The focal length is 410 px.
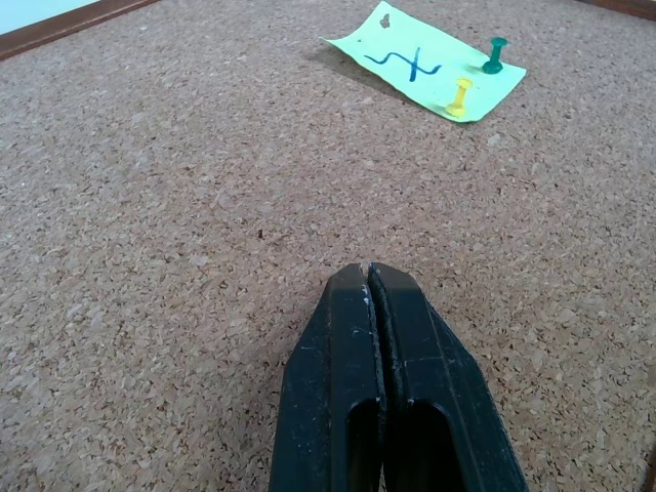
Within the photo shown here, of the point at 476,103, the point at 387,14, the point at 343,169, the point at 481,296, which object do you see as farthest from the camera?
the point at 387,14

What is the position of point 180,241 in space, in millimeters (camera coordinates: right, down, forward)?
(-43, -2, 118)

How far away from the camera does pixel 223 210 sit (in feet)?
0.41

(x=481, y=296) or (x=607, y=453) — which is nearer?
(x=607, y=453)

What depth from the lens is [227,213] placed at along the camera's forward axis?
12.4cm

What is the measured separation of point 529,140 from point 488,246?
0.179 ft

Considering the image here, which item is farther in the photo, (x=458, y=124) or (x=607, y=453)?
(x=458, y=124)

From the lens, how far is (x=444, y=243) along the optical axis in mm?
117

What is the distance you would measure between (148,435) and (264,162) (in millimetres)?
88

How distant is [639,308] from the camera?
0.10m

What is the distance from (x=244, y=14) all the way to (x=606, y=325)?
20.4 centimetres

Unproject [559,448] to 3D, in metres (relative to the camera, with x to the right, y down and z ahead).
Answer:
(0.049, 0.043, 0.085)

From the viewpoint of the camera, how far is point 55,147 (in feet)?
0.47

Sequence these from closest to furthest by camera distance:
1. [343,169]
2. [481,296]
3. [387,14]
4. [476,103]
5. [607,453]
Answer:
[607,453], [481,296], [343,169], [476,103], [387,14]

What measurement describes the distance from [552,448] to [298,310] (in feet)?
0.21

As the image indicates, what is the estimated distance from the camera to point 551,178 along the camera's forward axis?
133 mm

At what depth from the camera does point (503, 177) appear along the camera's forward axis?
13.3 centimetres

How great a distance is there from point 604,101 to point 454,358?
149 mm

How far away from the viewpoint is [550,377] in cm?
9.4

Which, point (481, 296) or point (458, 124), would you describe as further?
point (458, 124)

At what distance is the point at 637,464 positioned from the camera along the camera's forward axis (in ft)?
0.27

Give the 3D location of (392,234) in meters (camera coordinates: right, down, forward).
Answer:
(0.019, -0.004, 0.119)
